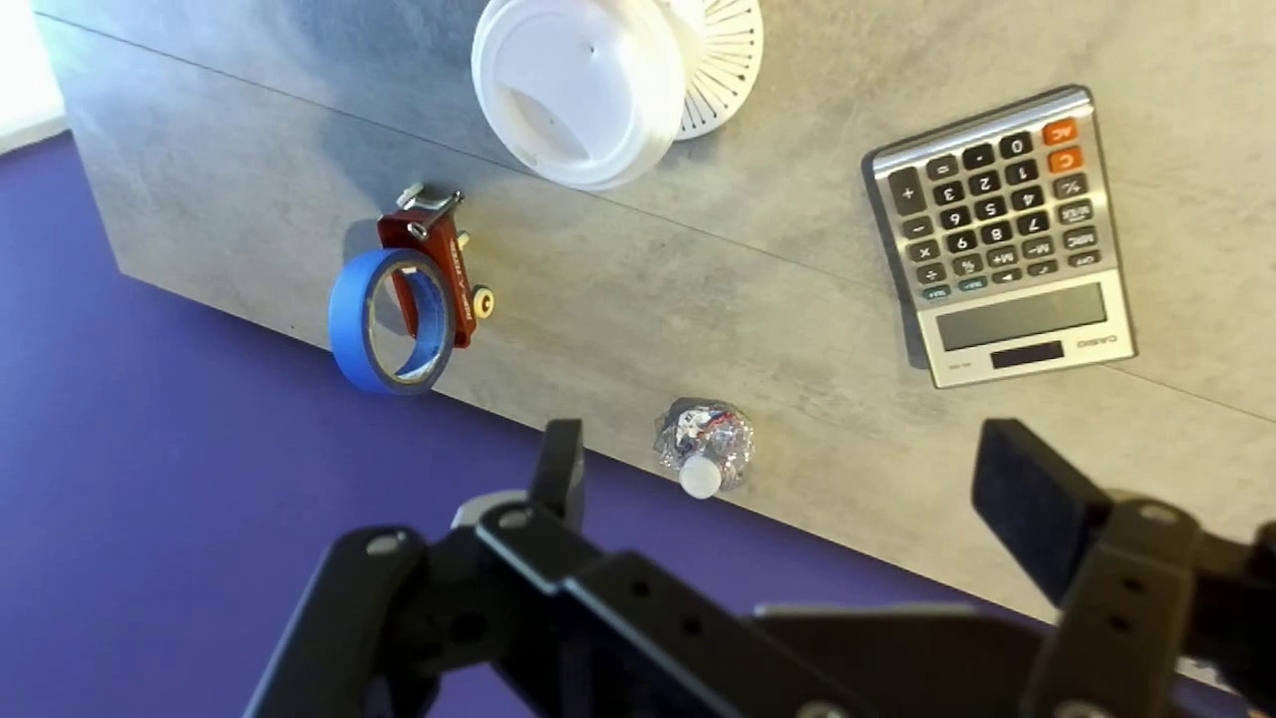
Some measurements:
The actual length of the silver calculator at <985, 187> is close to 14 cm.
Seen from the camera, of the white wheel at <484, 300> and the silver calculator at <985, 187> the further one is the white wheel.
